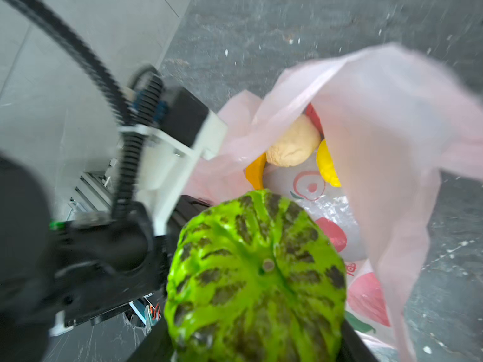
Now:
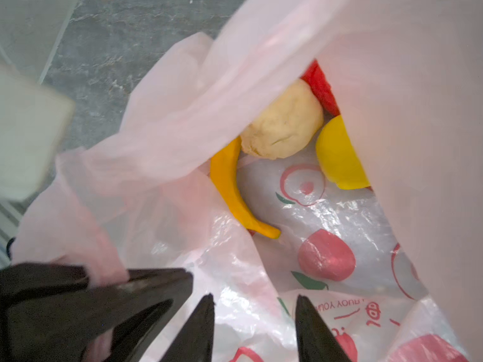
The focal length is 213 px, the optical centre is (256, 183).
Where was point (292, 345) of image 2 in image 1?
hidden
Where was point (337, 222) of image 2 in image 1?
[334, 212]
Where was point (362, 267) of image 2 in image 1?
[352, 245]
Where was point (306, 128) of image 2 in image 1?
[307, 145]
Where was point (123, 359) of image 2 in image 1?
moved
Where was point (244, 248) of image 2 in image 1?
hidden
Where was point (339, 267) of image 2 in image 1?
[334, 244]
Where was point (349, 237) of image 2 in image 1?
[342, 223]
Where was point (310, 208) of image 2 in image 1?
[315, 202]
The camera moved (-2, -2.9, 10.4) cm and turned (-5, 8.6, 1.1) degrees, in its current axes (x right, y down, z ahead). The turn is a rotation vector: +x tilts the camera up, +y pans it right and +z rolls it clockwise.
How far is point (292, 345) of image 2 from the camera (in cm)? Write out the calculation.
Match in image 1: hidden, so can't triangulate
Depth ~ 16.1 cm
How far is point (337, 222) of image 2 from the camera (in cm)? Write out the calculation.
Match in image 1: (334, 212)
Lens distortion: small
Without the rotation = (334, 212) rotated by (5, -8.6, -1.1) degrees = (299, 191)
Disparity in x = 299 - 337 = -38 px
Pixels from centre = 299 - 256 = 43 px
Depth = (focal length * move right - pixels from centre * move ahead) / disparity = (213 * (-2) - 43 * 10.4) / (-38) = (-426 - 447.2) / (-38) = -873.2 / (-38) = 23.0 cm
